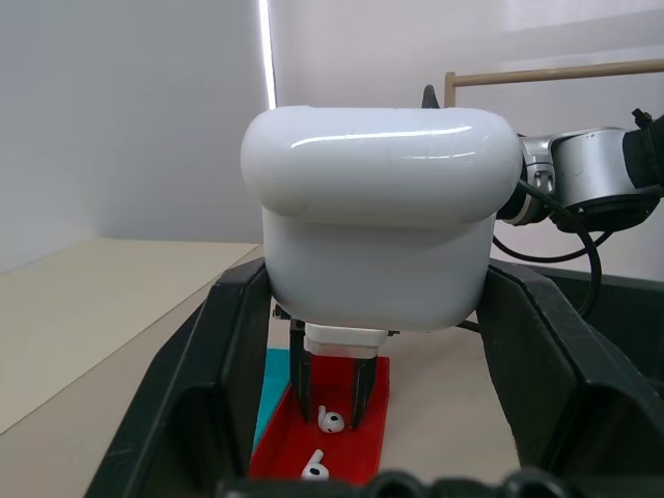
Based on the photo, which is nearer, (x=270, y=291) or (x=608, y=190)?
(x=270, y=291)

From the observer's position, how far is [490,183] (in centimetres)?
7.1

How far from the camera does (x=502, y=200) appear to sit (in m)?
0.07

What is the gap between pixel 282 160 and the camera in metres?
0.07

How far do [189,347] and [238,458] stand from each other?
2.1 centimetres

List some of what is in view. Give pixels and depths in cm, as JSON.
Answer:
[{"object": "case", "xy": [378, 219], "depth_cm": 7.7}]

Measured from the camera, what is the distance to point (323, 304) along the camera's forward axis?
9.2 centimetres

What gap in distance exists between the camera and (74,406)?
0.34 meters

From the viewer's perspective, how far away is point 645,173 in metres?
0.27

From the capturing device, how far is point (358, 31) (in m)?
0.88

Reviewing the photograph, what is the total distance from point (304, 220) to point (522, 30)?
0.92m

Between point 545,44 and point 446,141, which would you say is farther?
point 545,44

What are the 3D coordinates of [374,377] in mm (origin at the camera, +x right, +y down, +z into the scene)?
(31, 94, 302)

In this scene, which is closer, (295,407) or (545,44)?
(295,407)

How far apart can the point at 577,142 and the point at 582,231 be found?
65 millimetres

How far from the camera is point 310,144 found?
2.86 inches

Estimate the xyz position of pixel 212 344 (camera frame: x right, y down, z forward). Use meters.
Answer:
(-0.019, 0.015, 0.065)
